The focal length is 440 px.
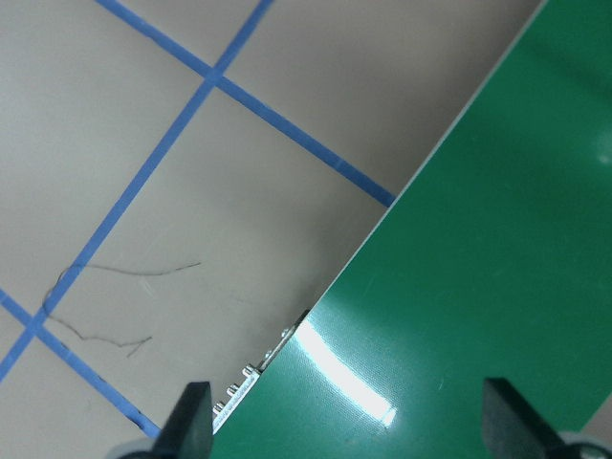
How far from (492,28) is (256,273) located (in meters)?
0.247

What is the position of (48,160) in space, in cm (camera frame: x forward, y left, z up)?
(35.3, 21.0, 5.3)

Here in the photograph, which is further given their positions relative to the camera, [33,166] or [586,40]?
[33,166]

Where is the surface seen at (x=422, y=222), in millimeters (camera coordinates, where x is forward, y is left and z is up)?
(244, -61, 2)

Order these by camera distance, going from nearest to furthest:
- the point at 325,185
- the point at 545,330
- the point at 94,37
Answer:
the point at 545,330
the point at 325,185
the point at 94,37

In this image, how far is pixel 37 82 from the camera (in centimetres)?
35.7

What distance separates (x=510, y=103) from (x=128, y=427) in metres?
0.342

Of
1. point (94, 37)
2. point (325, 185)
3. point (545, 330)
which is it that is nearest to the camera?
point (545, 330)

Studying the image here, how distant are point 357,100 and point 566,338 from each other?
20.5 cm

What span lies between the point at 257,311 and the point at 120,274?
4.36 inches

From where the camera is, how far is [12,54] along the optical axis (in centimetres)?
36.2

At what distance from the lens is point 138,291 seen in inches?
13.31

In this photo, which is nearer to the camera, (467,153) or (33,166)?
(467,153)

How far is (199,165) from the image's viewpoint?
338mm

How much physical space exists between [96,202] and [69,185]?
0.027 metres

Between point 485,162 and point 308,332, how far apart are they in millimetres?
135

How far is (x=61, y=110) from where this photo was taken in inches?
13.92

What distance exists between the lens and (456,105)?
318mm

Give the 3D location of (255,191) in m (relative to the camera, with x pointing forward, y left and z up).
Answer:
(0.332, 0.042, 0.026)

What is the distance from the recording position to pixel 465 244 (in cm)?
24.0

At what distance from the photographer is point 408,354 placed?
0.793ft

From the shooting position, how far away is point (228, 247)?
1.089 ft

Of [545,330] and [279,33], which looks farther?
[279,33]
